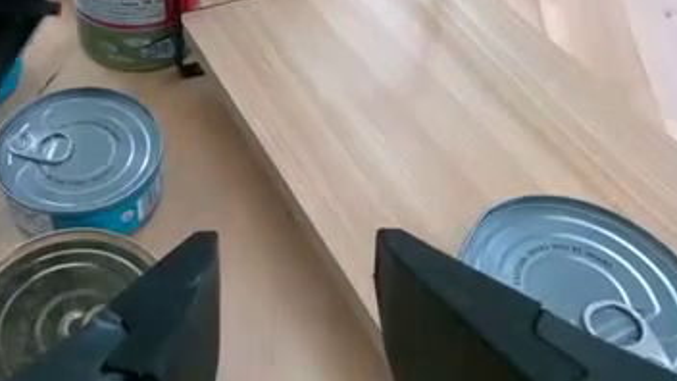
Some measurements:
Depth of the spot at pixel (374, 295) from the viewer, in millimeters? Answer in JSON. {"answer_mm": 259}
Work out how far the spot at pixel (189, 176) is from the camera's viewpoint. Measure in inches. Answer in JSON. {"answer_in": 13.3}
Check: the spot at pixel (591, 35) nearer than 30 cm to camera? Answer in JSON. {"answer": false}
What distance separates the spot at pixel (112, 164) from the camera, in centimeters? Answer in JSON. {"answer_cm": 29.5}
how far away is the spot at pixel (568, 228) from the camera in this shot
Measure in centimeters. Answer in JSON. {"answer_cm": 25.3}
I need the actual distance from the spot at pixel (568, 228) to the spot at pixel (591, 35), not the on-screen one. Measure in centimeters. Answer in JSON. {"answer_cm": 28.3}
